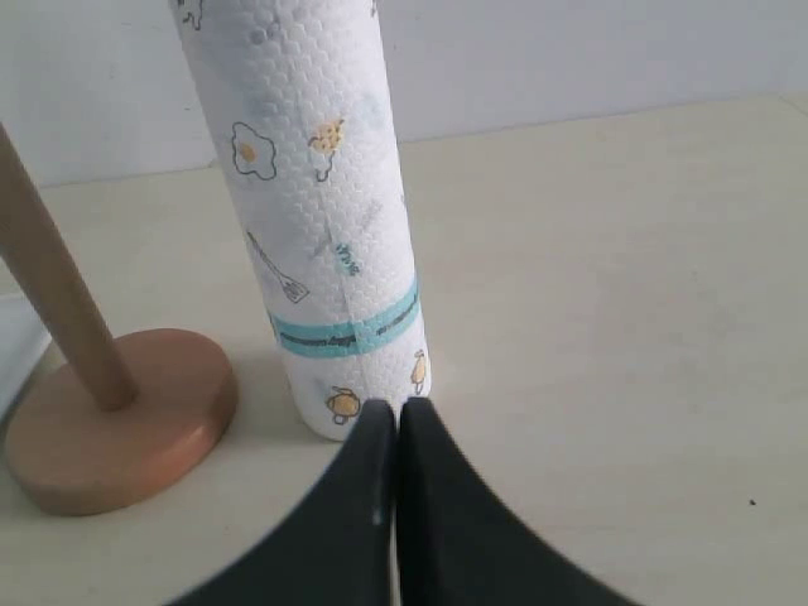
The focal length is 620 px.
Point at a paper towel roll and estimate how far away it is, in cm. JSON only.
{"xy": [291, 76], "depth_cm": 23.6}
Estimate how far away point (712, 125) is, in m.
0.616
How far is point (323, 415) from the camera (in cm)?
34.0
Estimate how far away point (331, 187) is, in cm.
26.3
